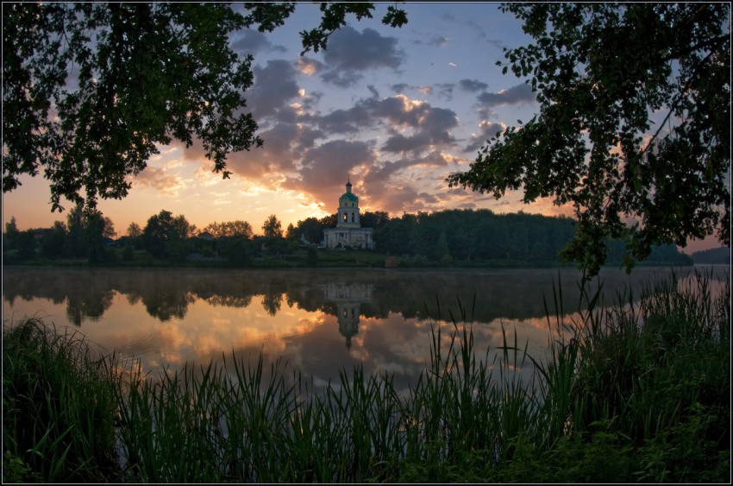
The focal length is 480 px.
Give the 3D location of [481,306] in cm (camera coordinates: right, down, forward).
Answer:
(525, 287, 2192)

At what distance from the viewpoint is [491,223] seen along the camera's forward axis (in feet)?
240

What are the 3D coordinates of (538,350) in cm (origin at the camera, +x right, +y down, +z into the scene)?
(409, 256, 1143)

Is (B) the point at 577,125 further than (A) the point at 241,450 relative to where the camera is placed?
Yes

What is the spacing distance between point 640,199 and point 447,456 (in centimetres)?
350

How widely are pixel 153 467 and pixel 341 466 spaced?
159 cm

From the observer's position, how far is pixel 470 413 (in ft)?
14.7

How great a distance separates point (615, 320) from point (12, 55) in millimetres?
8949

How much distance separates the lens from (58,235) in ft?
135

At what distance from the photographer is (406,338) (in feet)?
44.8

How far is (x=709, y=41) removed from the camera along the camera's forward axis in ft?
19.2

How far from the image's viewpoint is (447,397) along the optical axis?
4633mm

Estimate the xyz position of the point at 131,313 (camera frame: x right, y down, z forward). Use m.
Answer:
(-9.00, 2.71, 18.42)

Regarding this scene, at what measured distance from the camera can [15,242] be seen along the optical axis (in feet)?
123

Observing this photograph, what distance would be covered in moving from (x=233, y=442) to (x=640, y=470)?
10.8ft

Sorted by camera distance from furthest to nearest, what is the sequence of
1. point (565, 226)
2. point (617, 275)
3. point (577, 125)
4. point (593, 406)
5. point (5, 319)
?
1. point (565, 226)
2. point (617, 275)
3. point (5, 319)
4. point (577, 125)
5. point (593, 406)

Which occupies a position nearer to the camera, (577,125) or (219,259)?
(577,125)

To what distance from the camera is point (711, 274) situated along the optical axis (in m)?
7.88

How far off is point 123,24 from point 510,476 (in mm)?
6837

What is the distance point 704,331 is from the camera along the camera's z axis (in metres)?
7.00

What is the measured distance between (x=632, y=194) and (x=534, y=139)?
4.60 feet

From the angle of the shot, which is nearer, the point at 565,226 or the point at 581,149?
the point at 581,149

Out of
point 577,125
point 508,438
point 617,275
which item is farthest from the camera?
point 617,275
